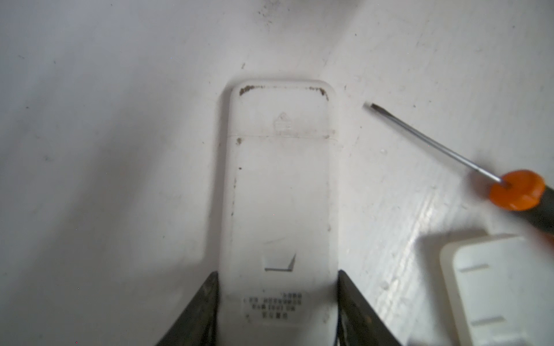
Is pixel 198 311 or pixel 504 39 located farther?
pixel 504 39

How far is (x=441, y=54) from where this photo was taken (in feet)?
0.365

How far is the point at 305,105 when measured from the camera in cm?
9.3

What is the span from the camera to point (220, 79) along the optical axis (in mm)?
113

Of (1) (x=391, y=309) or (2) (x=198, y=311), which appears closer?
(2) (x=198, y=311)

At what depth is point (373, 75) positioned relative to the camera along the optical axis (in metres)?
0.111

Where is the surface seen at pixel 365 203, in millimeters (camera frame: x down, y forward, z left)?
(17, 103, -48)

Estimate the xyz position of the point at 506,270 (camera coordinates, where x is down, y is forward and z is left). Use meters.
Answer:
(0.048, 0.097, -0.116)

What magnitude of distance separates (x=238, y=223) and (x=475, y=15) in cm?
17.3

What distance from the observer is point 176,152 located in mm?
109

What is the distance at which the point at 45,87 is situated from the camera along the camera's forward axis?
0.115 meters

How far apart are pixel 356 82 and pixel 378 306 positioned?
11.1cm

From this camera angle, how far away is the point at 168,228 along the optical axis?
10.4cm

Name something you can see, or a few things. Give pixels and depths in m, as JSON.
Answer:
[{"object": "remote", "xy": [278, 185], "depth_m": 0.088}]

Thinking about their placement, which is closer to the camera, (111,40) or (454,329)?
(454,329)

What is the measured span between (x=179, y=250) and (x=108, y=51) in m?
0.119

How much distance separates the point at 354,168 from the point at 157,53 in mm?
130

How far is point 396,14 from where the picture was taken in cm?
11.5
